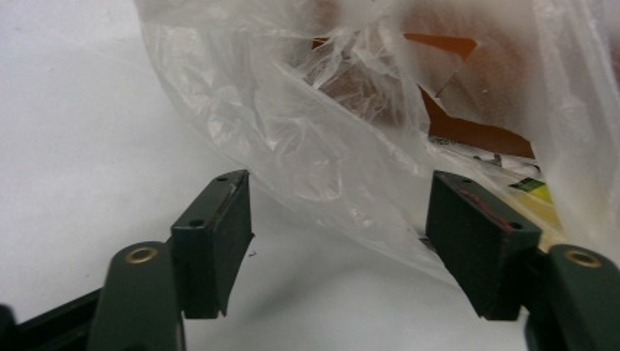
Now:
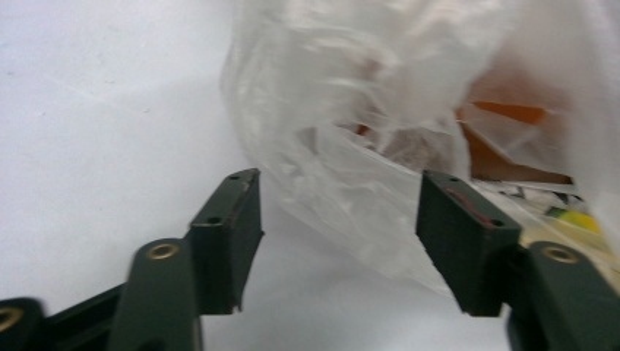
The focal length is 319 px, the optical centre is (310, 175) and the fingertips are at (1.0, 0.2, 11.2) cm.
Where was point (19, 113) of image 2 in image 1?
[27, 68]
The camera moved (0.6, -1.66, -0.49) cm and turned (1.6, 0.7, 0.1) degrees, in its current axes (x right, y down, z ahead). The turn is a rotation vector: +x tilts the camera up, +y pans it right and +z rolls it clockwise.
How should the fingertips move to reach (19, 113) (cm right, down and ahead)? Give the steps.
Match in image 1: (27, 68)
Lens distortion: small
Without the rotation = (27, 68) rotated by (-1.6, -0.7, -0.1) degrees = (22, 77)
Parallax in y = 77 - 113 = -36 px
Pixels from centre = 77 - 175 = -98 px
Depth = (focal length * move down - pixels from centre * move ahead) / parallax = (319 * (-1.66) - (-98) * (-0.49)) / (-36) = (-529.54 - 48.02) / (-36) = -577.56 / (-36) = 16.0 cm
Right of the camera = (x - centre x) * depth / focal length = (19 - 310) * 16.0 / 319 = -14.6 cm
Down from the camera = (y - centre y) * depth / focal length = (113 - 175) * 16.0 / 319 = -3.1 cm
From the fingertips = (right, down, depth) - fingertips = (-14.6, -3.1, 16.0) - (1.0, 0.2, 11.2) = (-15.6, -3.3, 4.8) cm
Between the fingers? no
